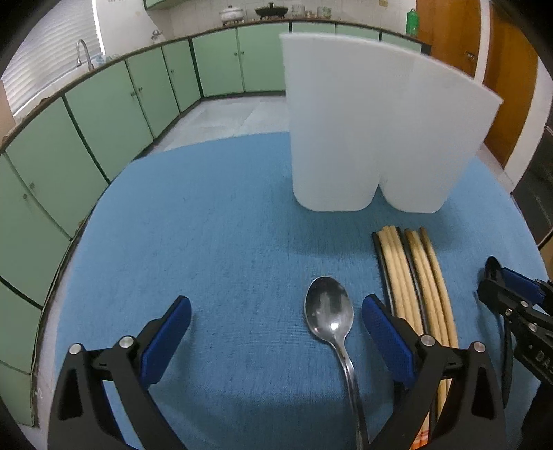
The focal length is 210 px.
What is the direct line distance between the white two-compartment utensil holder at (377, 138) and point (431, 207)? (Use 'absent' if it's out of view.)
0.09 m.
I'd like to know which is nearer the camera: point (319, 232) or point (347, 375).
Point (347, 375).
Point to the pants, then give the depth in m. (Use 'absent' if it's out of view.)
absent
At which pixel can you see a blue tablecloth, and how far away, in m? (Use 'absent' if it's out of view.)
(225, 242), 0.15 m
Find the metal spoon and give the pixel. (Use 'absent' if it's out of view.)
(330, 315)
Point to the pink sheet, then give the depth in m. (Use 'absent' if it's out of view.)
absent
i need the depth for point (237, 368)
0.10 m.
